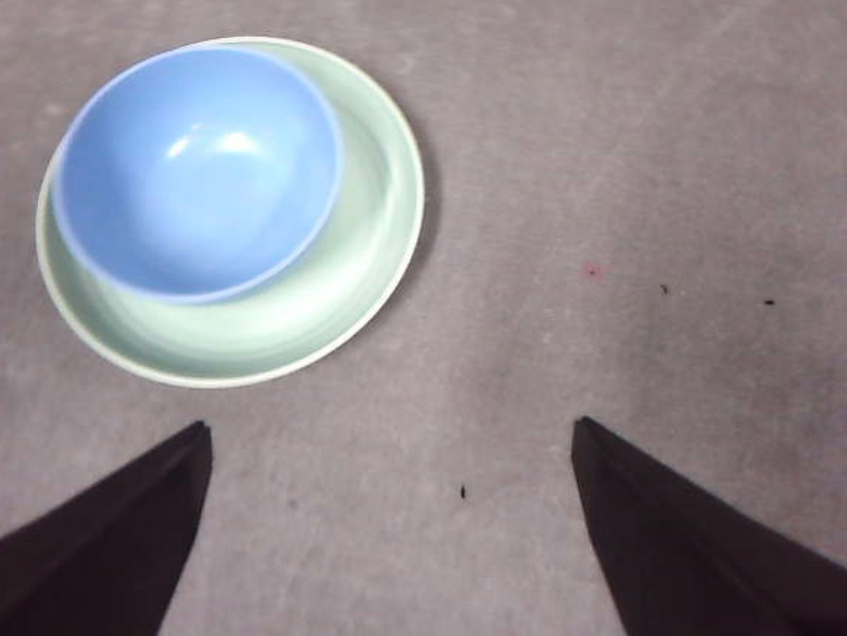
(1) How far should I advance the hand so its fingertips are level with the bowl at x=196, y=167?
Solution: ~10.5 inches.
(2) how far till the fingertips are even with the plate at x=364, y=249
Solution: ~9.1 inches.
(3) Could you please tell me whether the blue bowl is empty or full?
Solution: The blue bowl is empty.
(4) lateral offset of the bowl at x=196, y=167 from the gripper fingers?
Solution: 4.4 inches left.
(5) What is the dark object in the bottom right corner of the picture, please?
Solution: It appears to be one of the gripper's dark fingers.
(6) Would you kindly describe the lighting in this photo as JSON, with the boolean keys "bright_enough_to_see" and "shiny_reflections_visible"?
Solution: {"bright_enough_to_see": true, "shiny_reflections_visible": true}
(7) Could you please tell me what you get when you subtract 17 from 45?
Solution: Subtracting 17 from 45 gives 28.
